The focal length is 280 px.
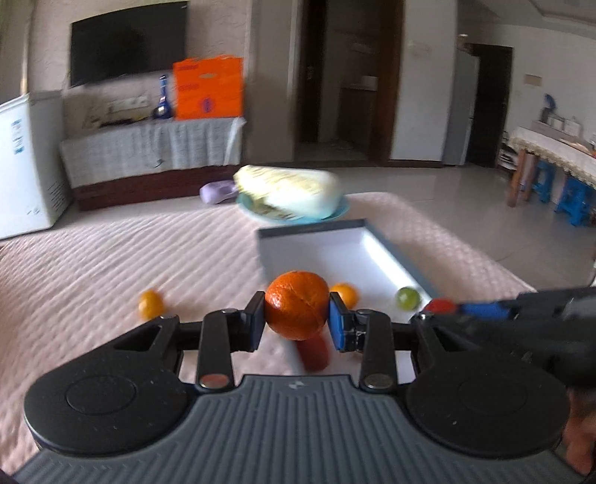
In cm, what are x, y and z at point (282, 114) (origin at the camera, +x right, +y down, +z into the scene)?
(-11.7, -93.5, 205.2)

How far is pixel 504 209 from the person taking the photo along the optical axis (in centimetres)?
204.2

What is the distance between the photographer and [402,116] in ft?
8.005

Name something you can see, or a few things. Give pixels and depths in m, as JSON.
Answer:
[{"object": "orange mandarin", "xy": [296, 303], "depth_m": 0.136}, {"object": "small yellow-orange fruit", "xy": [151, 303], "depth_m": 0.267}]

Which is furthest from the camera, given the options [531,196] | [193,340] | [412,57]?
[531,196]

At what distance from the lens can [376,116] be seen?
2606 mm

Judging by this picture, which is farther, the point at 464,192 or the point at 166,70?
the point at 464,192

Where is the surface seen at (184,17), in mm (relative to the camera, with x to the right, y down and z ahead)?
(-785, -1508, 1380)

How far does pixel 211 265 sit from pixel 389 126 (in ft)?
8.469

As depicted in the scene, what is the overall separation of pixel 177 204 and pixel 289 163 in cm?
104.7

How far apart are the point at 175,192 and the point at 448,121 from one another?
9.596ft

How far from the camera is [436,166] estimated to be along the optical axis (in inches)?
115.71

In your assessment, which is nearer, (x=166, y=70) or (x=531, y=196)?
(x=166, y=70)

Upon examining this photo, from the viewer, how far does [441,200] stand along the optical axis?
2059 millimetres

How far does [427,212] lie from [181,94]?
1.821m

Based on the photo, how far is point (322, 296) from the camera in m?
0.143

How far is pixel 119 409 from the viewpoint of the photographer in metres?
0.042

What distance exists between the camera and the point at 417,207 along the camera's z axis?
1.909 m
